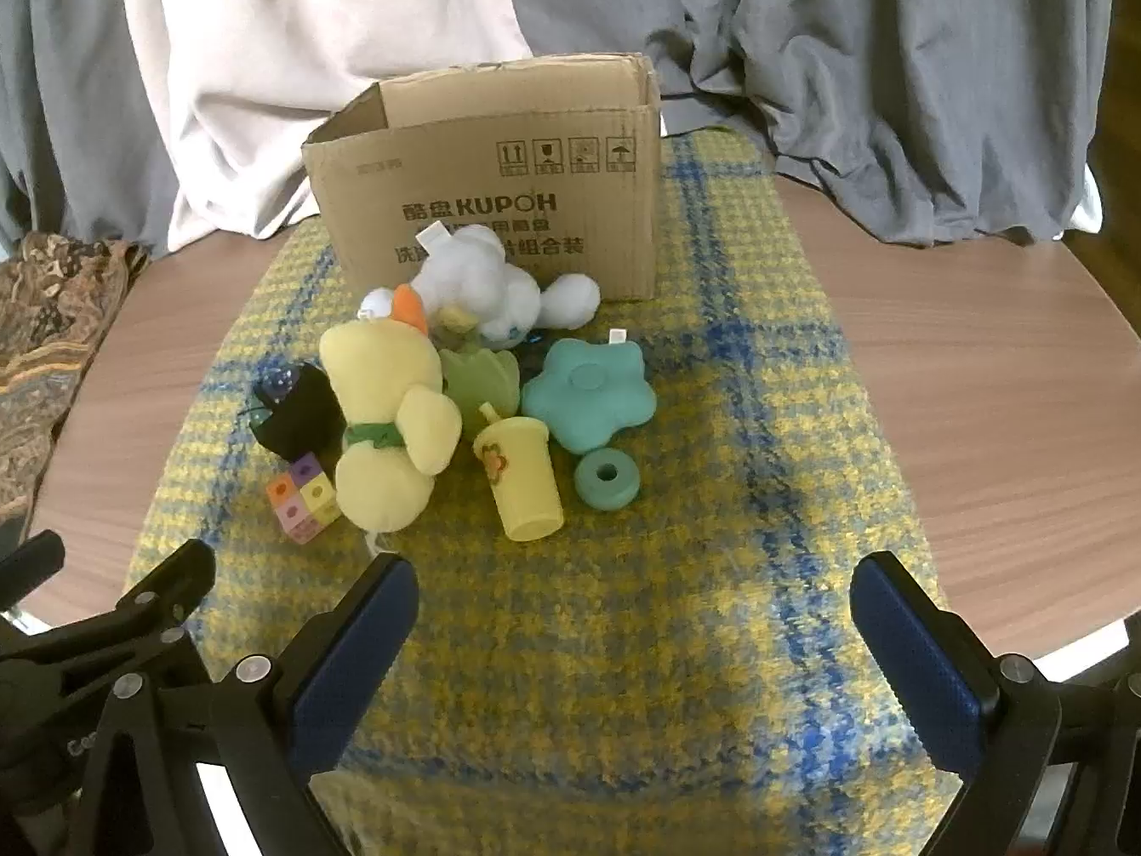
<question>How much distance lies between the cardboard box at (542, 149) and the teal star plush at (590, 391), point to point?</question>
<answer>about 14.7 cm</answer>
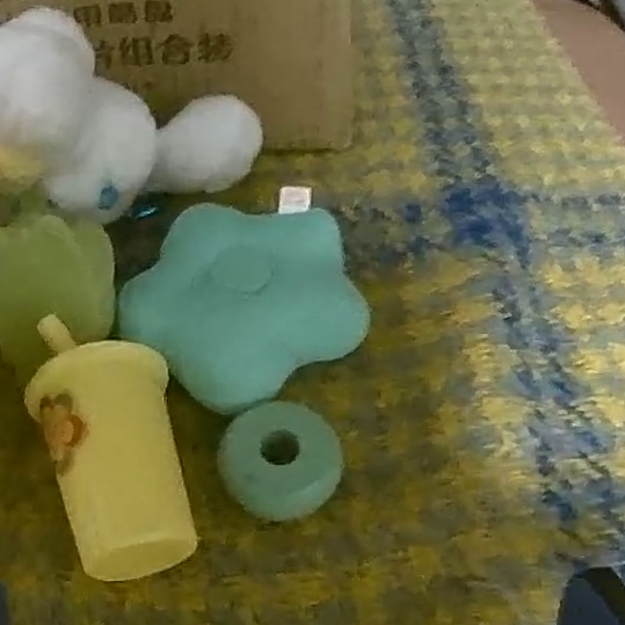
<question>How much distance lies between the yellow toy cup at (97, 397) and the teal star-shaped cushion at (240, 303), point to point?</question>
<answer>about 5.6 cm</answer>
